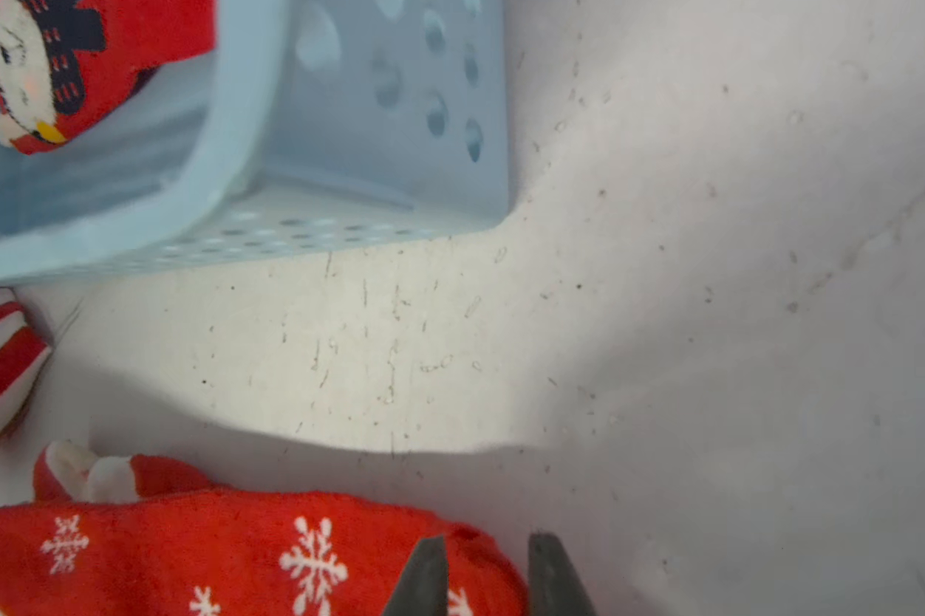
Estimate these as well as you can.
(1) From the gripper's perspective, how far above or below its aim is the basket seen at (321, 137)?
Solution: 2.9 inches up
(2) Tell me the distance between the camera and the basket.
Solution: 2.5 inches
(3) Looking at this frame, should the TCP go left to align with the basket?
Solution: yes
